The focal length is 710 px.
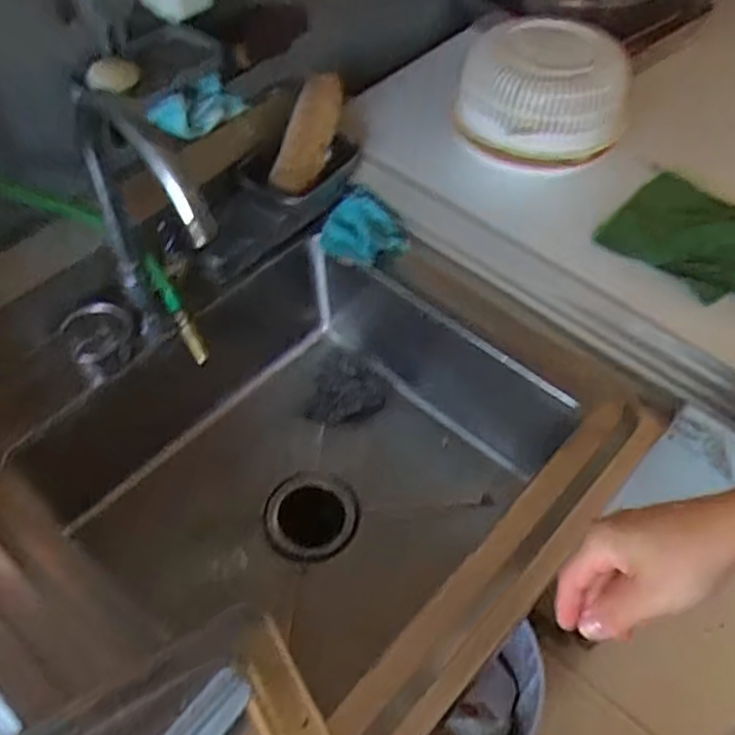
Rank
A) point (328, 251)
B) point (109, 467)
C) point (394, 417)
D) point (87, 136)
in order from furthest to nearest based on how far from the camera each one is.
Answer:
point (109, 467) > point (394, 417) > point (328, 251) > point (87, 136)

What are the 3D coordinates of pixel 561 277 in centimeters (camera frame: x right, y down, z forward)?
(21.5, -10.0, 78.7)

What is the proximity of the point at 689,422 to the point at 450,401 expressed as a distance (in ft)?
0.965

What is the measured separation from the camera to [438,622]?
2.117 feet

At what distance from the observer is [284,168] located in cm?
84.4

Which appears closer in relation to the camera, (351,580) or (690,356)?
(690,356)

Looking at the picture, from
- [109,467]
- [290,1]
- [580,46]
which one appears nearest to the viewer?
[290,1]

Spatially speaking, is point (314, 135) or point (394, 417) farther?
point (394, 417)

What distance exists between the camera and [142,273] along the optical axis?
74.4cm

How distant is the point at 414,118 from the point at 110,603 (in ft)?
1.995

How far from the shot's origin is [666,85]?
37.88 inches

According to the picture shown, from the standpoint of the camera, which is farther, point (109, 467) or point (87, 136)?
point (109, 467)

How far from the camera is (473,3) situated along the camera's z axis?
973mm

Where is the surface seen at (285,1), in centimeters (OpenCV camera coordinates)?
(-8.4, -37.5, 72.8)

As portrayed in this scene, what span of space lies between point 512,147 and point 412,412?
1.218 feet

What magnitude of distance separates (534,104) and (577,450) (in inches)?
15.46

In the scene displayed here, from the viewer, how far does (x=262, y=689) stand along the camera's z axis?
0.528 meters

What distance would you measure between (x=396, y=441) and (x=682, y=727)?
0.802 metres

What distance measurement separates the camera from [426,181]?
2.794 feet

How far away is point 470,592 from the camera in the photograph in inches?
25.63

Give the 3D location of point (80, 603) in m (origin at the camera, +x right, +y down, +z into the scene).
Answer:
(-0.241, 0.198, 0.596)

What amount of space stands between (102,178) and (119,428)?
650 millimetres

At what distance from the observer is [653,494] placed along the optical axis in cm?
85.8
